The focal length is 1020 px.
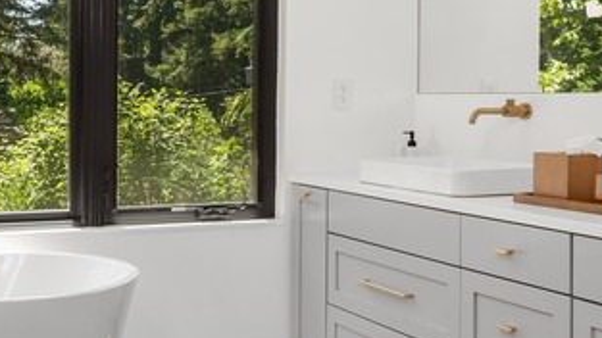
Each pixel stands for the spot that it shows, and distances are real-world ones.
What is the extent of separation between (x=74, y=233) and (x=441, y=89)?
1443mm

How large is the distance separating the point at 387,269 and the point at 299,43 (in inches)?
38.1

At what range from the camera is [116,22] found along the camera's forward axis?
3.51 metres

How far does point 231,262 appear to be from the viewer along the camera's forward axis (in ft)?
12.1

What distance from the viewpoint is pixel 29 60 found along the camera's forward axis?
3426mm

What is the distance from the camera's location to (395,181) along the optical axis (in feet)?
11.0

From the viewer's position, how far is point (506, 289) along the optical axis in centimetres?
276

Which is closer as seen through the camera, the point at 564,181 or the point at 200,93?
the point at 564,181

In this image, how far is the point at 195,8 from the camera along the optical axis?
3694mm

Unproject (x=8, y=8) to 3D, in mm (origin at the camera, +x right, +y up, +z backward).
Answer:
(-986, 547, -3374)

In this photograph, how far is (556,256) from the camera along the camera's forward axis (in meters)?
2.59

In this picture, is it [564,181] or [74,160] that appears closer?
[564,181]

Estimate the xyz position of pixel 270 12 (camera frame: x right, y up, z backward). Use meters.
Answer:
(-0.12, 0.57, -3.77)

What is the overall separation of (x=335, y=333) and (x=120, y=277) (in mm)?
927

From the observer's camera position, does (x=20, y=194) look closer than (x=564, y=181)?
No

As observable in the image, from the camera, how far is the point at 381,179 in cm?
340

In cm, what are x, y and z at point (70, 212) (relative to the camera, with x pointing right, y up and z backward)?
(-81, -15, -351)

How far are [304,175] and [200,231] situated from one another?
17.2 inches

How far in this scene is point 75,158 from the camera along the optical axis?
11.5 feet

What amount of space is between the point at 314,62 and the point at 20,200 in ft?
3.88

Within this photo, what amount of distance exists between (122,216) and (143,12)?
726 mm
